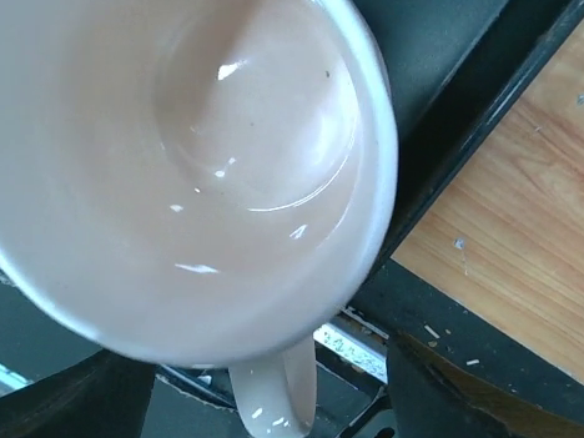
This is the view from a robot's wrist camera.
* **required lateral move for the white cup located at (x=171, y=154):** left
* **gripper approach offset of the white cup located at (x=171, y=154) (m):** 0.05
